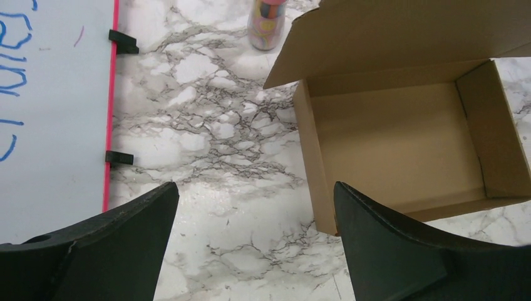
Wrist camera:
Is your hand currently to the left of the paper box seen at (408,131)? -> yes
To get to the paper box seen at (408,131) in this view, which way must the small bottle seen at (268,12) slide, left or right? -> right
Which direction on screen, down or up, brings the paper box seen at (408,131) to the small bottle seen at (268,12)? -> up
